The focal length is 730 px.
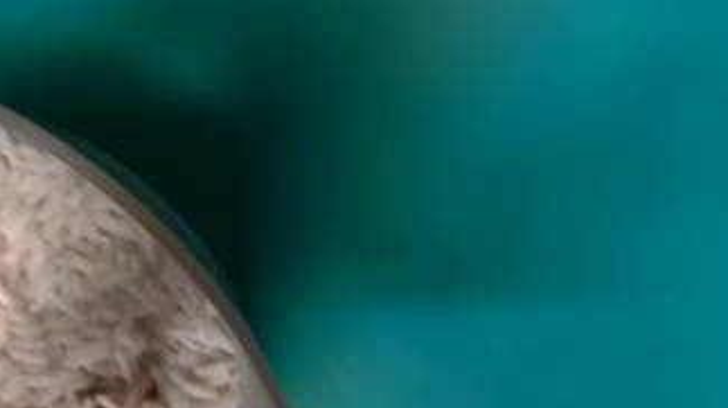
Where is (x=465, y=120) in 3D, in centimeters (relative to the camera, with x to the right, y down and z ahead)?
(1.6, -1.3, 12.0)

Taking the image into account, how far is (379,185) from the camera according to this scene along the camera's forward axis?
0.398 feet

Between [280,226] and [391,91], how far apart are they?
0.092 feet

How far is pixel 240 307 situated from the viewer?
12.4 centimetres

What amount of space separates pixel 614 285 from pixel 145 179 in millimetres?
81

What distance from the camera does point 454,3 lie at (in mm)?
116

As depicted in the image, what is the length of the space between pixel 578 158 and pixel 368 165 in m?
0.034

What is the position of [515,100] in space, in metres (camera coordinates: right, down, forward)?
(0.023, -0.016, 0.120)

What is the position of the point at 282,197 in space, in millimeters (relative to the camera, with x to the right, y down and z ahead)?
(-14, -1, 120)

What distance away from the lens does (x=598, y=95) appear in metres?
0.121

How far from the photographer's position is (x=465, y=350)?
0.423 feet

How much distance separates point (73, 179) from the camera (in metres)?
0.109

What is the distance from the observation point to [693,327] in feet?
0.430

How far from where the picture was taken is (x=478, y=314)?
12.8 centimetres

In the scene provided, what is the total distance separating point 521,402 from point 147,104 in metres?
0.083

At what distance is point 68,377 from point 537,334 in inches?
3.12

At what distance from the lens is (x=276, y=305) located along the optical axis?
0.408ft

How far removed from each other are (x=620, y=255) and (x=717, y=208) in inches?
0.67
